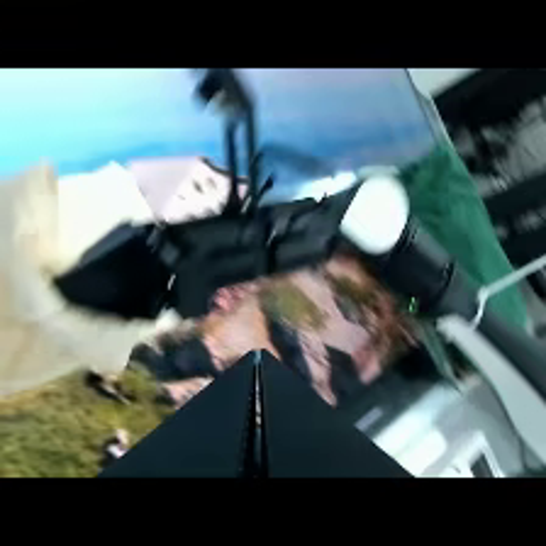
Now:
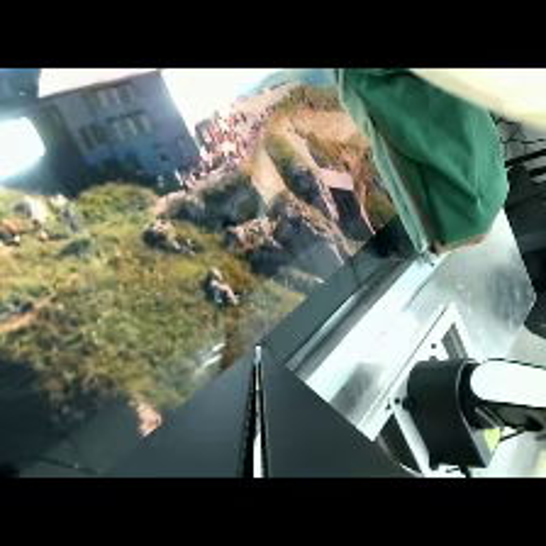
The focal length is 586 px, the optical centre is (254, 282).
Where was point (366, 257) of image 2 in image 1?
[388, 372]
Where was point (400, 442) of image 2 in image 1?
out of view
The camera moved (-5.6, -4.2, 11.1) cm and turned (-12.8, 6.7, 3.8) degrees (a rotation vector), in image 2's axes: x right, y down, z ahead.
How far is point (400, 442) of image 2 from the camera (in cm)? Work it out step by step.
Same point in image 1: out of view, so can't triangulate
Depth: about 75.5 cm
